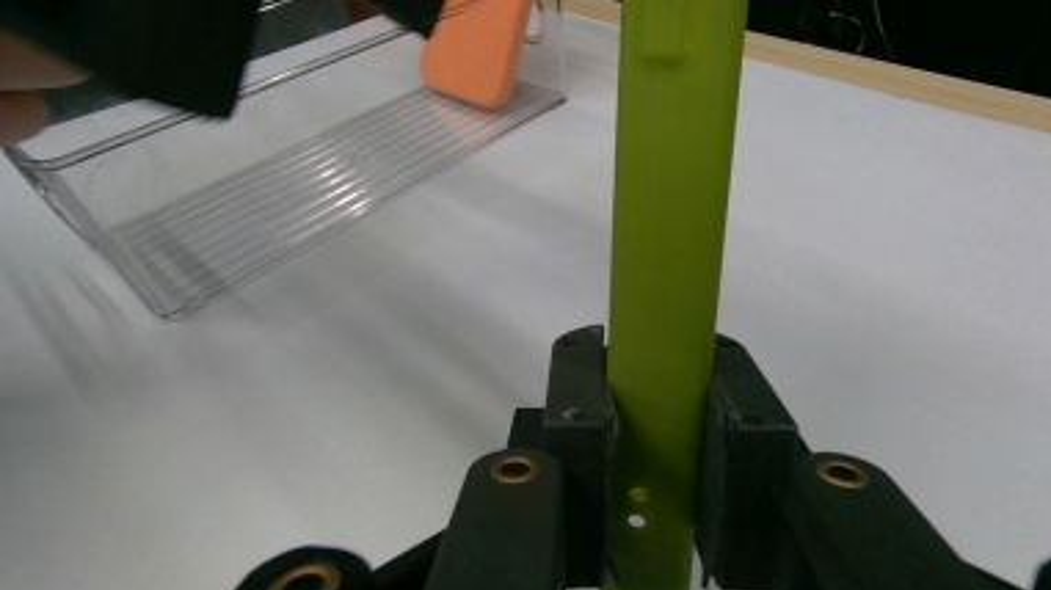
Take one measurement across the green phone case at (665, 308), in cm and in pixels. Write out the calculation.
Actual size ≈ 1.4 cm
Edge pixels: (610, 305), (715, 311)
Size in the image = √((715 - 610)² + (311 - 305)²) = 105 px
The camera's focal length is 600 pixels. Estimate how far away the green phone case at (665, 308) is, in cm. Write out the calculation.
Distance = focal length · actual size / size in the image = 600 · 1.4 / 105 = 8.0 cm
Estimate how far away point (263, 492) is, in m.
0.19
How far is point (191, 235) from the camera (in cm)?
29.3
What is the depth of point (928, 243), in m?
0.25
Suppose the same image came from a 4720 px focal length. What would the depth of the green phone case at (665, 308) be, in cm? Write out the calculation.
Distance = focal length · actual size / size in the image = 4720 · 1.4 / 105 = 62.9 cm
